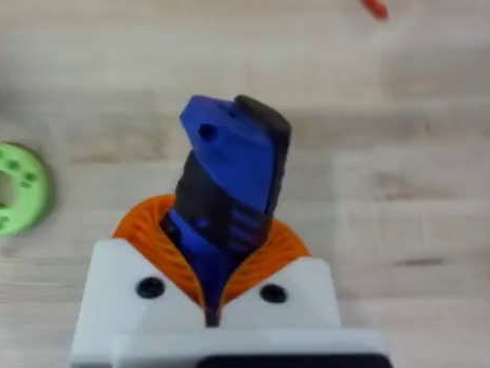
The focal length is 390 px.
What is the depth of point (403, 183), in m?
0.37
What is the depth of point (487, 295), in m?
0.37
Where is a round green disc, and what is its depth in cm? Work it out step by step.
Position in the image: (3, 219)
Edges: (1, 144), (1, 234)
Apparent size = 234 - 144 = 90 px
True size: about 8.7 cm
Depth = focal length * true size / apparent size = 390 * 8.7 / 90 = 37.7 cm
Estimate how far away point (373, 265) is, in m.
0.37
